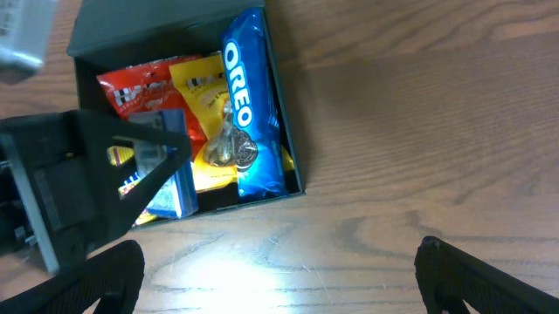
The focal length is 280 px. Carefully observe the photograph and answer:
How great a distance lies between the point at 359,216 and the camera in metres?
0.313

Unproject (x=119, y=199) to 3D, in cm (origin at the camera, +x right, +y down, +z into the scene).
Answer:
(-7.6, 2.1, 13.6)

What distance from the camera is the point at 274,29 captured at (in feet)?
1.130

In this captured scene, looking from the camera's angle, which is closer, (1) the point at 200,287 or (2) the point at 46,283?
(2) the point at 46,283

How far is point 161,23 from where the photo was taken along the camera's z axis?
0.873ft

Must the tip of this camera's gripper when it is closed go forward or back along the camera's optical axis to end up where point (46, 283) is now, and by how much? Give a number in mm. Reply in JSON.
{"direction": "back", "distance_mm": 28}

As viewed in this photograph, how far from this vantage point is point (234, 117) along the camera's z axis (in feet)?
0.833

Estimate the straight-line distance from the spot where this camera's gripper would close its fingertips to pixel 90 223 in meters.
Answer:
0.085

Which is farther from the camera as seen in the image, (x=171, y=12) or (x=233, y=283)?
(x=233, y=283)

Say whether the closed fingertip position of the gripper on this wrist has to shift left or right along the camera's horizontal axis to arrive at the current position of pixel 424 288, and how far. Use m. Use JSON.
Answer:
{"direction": "right", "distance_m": 0.046}

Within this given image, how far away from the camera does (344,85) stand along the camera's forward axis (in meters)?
0.330

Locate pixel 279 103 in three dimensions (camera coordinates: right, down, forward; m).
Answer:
(0.003, -0.051, 0.273)

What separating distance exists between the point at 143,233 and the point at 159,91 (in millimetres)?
166

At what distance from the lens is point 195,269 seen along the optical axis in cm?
32.1

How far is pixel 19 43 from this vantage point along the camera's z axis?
118 mm

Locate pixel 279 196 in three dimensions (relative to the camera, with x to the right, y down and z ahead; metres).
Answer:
(0.002, 0.035, 0.241)

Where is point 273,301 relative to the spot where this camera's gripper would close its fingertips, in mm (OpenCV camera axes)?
(-3, 126, 216)

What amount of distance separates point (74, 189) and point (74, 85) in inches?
12.50

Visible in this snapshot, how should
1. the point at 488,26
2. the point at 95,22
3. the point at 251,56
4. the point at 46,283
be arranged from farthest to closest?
1. the point at 488,26
2. the point at 95,22
3. the point at 251,56
4. the point at 46,283

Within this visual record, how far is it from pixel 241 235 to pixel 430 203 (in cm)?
21.1

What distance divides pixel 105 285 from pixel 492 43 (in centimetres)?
41.4

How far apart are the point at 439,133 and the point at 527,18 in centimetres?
16.7

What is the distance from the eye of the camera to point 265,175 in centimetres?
24.0

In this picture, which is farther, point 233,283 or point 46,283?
point 233,283

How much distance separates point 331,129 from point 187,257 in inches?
8.71

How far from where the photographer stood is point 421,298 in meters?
0.298

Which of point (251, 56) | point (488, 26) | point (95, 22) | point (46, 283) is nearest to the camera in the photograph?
point (46, 283)
